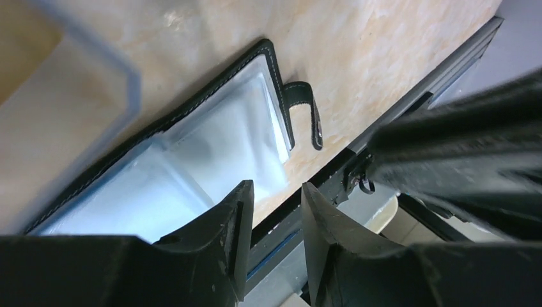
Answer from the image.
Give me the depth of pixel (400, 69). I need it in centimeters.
29.6
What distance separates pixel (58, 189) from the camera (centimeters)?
11.3
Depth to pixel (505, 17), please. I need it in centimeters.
47.1
